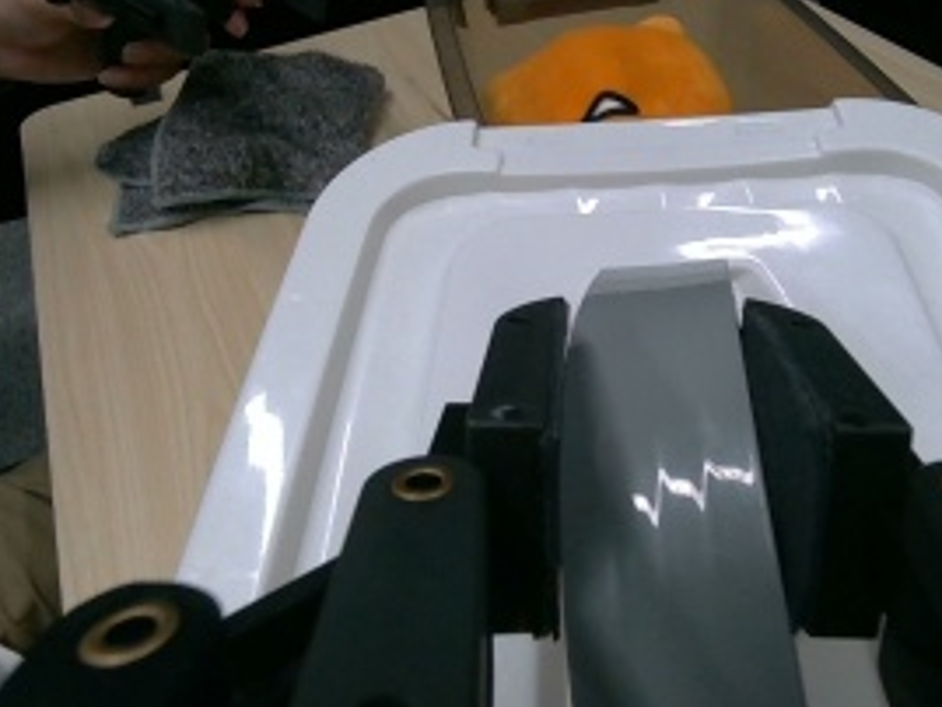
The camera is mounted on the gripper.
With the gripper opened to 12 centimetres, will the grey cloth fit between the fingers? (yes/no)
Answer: No
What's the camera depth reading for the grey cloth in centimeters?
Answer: Around 47.5 centimetres
